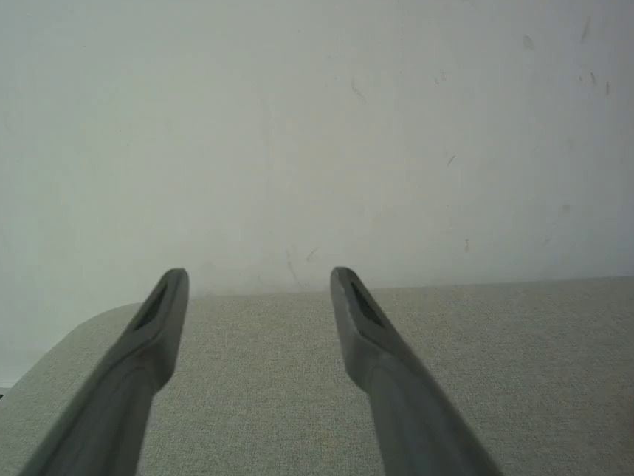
Seen from the camera, the surface at <3, 165> lies at a depth of 52.2 centimetres.
Seen from the camera, the surface at <185, 173> lies at a depth of 52.3 centimetres.
Seen from the camera, the surface at <532, 112> lies at a depth of 47.5 centimetres.
Seen from the camera, the surface at <591, 75> lies at a depth of 45.4 centimetres.
Seen from the camera, the surface at <426, 77> lies at a depth of 45.9 centimetres.
